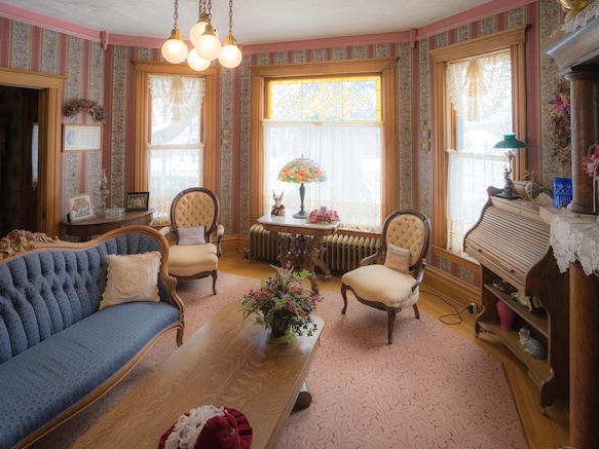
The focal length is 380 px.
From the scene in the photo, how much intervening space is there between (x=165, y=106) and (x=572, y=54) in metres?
4.97

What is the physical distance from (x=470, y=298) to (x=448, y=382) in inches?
60.4

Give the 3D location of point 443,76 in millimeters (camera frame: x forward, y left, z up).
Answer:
(4391, -1688, 1736)

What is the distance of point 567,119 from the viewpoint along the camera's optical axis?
2.86 m

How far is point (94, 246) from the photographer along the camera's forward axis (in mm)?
3149

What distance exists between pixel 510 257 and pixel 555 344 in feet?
2.11

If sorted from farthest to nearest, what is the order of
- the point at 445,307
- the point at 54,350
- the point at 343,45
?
the point at 343,45 > the point at 445,307 > the point at 54,350

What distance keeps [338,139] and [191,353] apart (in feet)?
12.1

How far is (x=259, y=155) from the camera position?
5.66 metres

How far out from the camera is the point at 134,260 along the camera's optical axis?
316 centimetres

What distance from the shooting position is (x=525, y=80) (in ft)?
11.6

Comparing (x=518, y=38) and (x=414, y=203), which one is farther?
(x=414, y=203)

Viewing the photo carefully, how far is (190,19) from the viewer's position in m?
4.47

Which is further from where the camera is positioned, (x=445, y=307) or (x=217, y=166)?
(x=217, y=166)

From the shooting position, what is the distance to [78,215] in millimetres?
4702

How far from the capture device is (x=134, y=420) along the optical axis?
1768mm

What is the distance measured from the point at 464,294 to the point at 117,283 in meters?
3.50

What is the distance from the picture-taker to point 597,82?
199 cm

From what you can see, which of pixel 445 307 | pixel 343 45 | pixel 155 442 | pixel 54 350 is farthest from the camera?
pixel 343 45

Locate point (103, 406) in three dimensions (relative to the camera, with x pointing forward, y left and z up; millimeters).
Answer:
(2576, 1328, -1231)

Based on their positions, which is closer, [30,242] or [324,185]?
[30,242]

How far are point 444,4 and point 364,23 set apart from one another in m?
0.95

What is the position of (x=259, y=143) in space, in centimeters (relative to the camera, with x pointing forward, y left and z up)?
(565, 60, 122)
